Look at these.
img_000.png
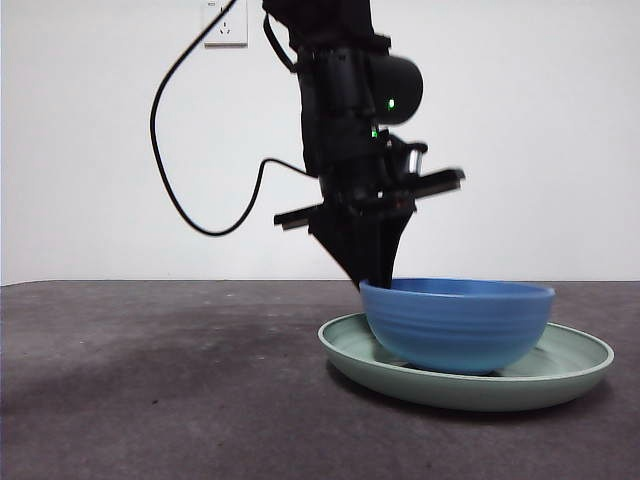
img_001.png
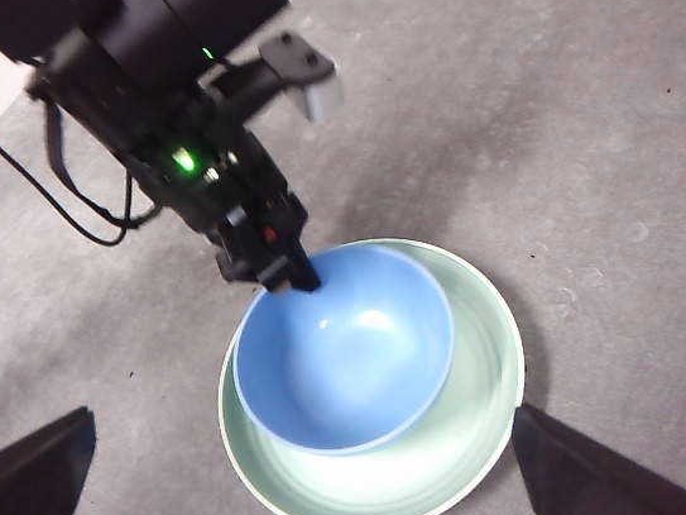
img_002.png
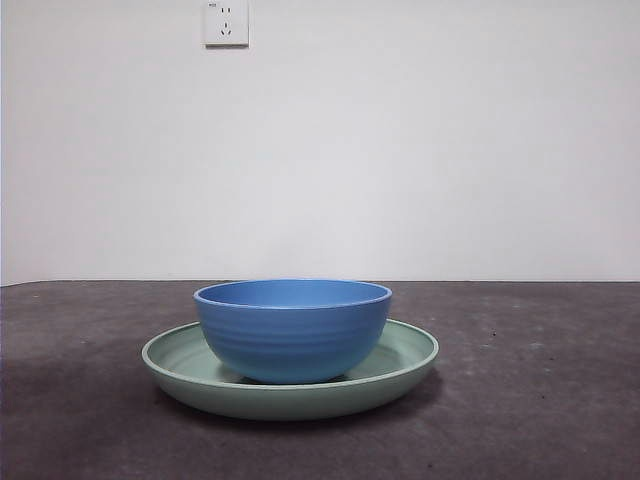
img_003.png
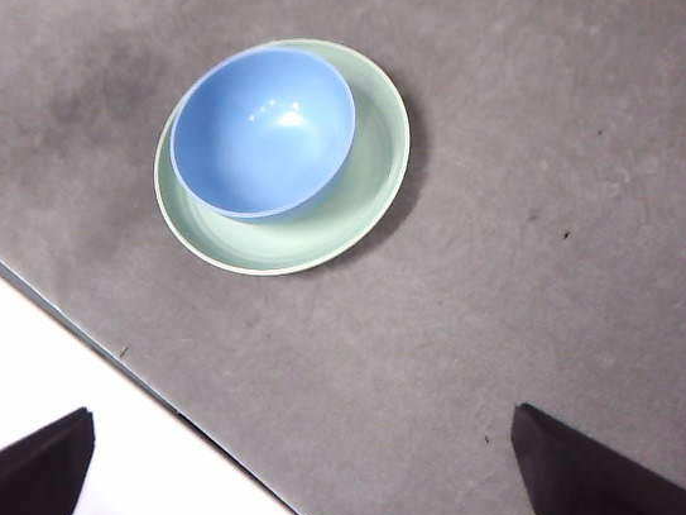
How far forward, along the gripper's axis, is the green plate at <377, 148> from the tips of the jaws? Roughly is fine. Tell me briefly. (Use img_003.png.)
0.34 meters.
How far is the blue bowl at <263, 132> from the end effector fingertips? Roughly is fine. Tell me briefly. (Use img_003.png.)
Roughly 0.36 meters.
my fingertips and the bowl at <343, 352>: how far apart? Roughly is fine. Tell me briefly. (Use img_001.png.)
Looks like 0.26 meters.
